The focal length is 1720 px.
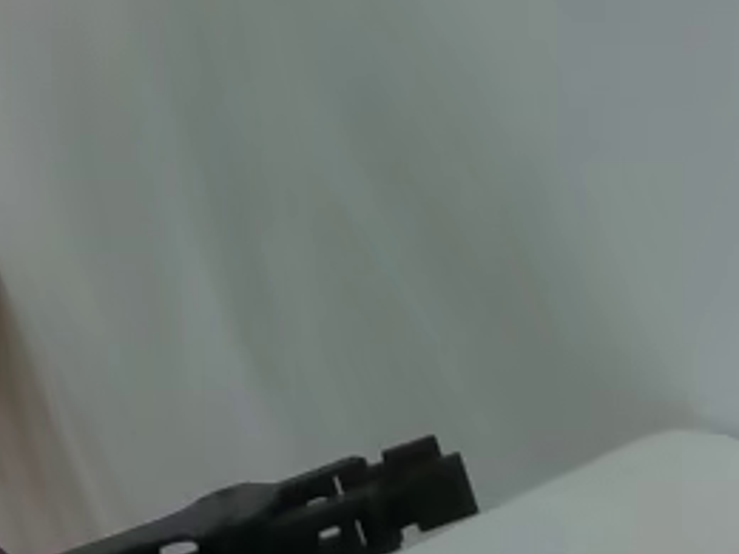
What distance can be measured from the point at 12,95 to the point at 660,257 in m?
0.931

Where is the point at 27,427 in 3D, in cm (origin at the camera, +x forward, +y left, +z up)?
(203.9, 40.8, -18.0)

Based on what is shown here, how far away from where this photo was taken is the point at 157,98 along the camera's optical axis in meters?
1.320

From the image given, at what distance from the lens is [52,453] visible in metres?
1.972

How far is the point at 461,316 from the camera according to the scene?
3.394 feet

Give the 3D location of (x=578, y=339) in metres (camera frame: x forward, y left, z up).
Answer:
(0.932, -0.113, -0.034)

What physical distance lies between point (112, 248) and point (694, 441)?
796 millimetres

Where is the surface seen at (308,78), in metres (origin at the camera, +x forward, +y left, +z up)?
(1.091, 0.039, 0.126)

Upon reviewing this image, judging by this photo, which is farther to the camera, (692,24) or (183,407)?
(183,407)

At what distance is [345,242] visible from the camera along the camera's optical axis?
3.712 ft

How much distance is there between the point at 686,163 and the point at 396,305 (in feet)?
1.100

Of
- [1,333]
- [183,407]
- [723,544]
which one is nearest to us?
[723,544]

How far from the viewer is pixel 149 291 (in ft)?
4.921

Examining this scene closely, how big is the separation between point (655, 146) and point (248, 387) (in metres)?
0.632

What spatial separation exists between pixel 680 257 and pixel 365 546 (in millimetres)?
359

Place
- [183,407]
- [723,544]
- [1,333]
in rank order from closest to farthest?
1. [723,544]
2. [183,407]
3. [1,333]

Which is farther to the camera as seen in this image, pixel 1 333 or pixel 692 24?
pixel 1 333

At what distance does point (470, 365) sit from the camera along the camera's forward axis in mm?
1046

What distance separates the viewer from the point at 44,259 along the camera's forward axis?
1732 mm

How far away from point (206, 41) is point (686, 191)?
49.8 centimetres

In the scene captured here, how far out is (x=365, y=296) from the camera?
1136 mm

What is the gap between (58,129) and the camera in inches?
61.10
